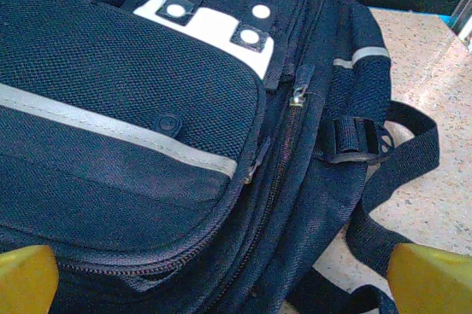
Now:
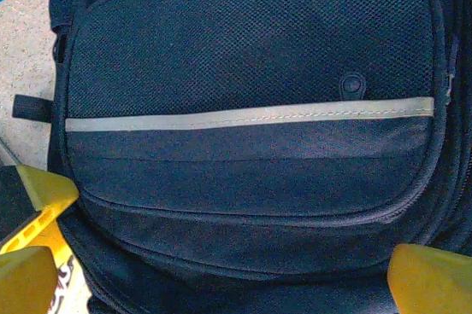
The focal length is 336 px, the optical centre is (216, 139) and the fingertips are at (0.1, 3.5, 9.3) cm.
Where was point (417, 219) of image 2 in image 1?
[178, 296]
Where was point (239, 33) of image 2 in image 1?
[85, 45]
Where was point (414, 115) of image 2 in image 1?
[214, 169]
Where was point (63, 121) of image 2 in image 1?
out of view
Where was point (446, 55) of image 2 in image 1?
[258, 143]
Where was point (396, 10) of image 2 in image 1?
[231, 94]
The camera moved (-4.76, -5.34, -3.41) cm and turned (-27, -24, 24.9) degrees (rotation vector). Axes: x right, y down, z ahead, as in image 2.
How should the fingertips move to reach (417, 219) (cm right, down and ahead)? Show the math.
Match in image 1: (178, 296)
Lens distortion: small
Corrected for the turn = (178, 296) rotated by (27, 24, -24.9) degrees = (353, 105)
Disparity in y = 105 - 219 = -114 px
Pixels from centre = 105 - 139 = -34 px
Depth = (focal length · move down - pixels from centre · move ahead) / disparity = (336 · (-5.34) - (-34) · (-3.41)) / (-114) = (-1794.24 - 115.94) / (-114) = -1910.18 / (-114) = 16.8 cm
Right of the camera ≈ 10.2 cm
Down from the camera ≈ 4.1 cm
Offset = (right, down, depth) - fingertips = (10.2, 4.1, 16.8) - (0.1, 3.5, 9.3) = (10.1, 0.6, 7.5) cm
Would the fingertips close on that exact spot? no
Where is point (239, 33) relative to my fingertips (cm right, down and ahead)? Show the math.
Match in image 1: (85, 45)
Lens distortion: small
Corrected for the turn = (85, 45) rotated by (27, 24, -24.9) degrees = (150, -93)
Disparity in y = -93 - 33 = -126 px
Pixels from centre = -93 - 139 = -232 px
Depth = (focal length · move down - pixels from centre · move ahead) / disparity = (336 · (-5.34) - (-232) · (-3.41)) / (-126) = (-1794.24 - 791.12) / (-126) = -2585.36 / (-126) = 20.5 cm
Right of the camera = (x - centre x) · depth / focal length = (239 - 216) · 20.5 / 336 = 1.4 cm
Down from the camera = (y - centre y) · depth / focal length = (33 - 139) · 20.5 / 336 = -6.5 cm
Offset = (right, down, depth) - fingertips = (1.4, -6.5, 20.5) - (0.1, 3.5, 9.3) = (1.3, -10.0, 11.2) cm
Would the fingertips close on that exact spot? no
